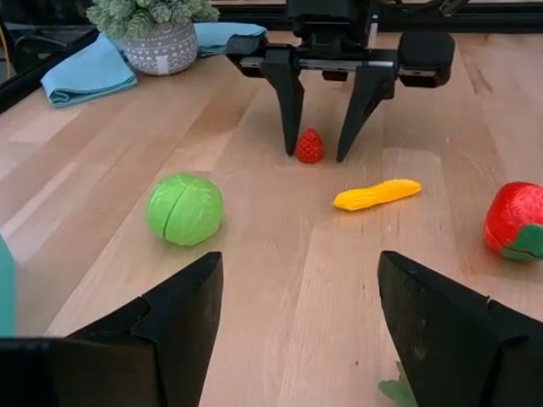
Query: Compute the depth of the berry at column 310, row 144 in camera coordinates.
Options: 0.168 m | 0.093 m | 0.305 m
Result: 0.305 m
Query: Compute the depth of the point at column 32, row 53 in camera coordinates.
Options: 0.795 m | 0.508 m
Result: 0.508 m
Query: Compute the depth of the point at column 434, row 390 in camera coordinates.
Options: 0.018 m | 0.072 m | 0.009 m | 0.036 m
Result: 0.072 m
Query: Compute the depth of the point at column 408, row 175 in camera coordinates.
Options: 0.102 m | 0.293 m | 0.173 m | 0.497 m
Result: 0.293 m
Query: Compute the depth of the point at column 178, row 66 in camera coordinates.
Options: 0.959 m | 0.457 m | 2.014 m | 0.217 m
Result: 0.457 m
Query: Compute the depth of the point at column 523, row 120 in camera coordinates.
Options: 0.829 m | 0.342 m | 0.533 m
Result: 0.342 m
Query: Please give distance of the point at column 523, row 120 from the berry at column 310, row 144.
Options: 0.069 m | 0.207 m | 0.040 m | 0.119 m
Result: 0.207 m
